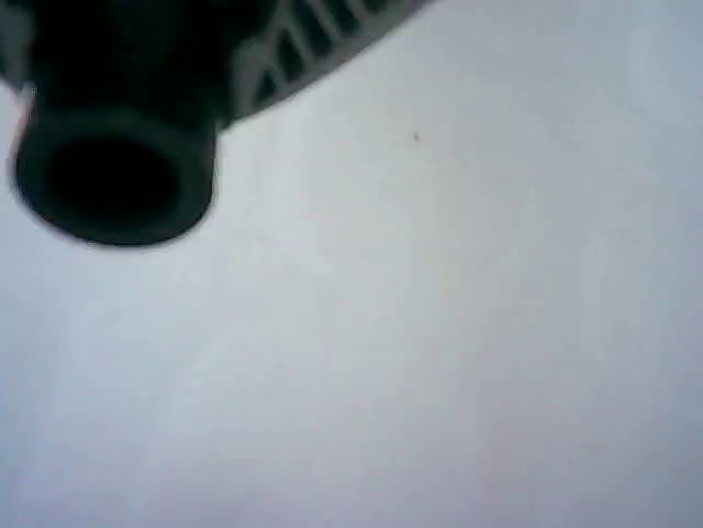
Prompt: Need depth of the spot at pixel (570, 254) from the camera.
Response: about 21.7 cm

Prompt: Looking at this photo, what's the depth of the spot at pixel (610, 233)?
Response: about 21.3 cm

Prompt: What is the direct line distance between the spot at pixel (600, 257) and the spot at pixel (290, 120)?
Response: about 14.4 cm

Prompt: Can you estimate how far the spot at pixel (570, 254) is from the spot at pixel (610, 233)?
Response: about 1.8 cm

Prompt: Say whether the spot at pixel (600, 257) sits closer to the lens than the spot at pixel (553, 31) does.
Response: no

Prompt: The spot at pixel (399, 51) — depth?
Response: about 18.9 cm

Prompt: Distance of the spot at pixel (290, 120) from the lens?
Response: about 20.1 cm

